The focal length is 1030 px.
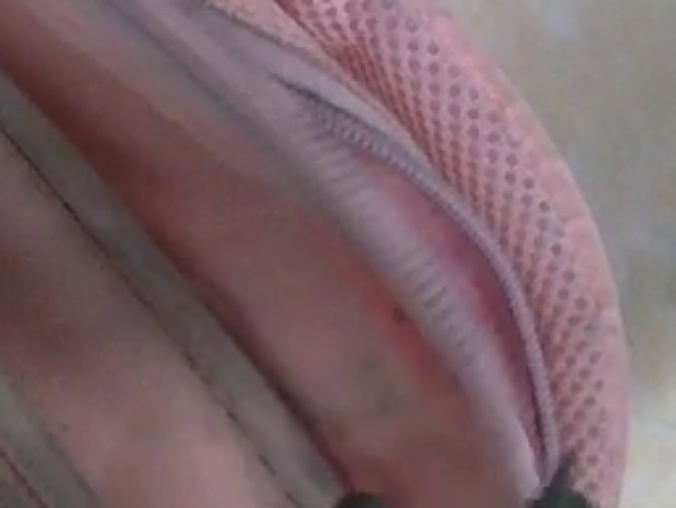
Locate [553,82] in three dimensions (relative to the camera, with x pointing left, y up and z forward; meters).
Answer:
(-0.058, 0.046, 0.271)

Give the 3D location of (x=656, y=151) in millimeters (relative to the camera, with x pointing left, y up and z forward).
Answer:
(-91, 29, 287)

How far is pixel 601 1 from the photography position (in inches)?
11.15

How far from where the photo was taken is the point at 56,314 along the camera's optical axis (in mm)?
183

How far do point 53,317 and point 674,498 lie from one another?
176 millimetres

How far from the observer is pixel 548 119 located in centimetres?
26.9

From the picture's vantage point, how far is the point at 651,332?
277 mm

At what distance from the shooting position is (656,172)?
0.939 ft

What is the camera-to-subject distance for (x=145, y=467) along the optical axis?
18.3 cm

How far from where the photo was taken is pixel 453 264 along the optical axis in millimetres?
140

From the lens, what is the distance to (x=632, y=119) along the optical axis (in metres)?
0.284

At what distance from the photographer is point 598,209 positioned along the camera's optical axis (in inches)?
10.76

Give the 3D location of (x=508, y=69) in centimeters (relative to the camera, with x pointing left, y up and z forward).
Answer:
(-4.5, 4.8, 26.4)
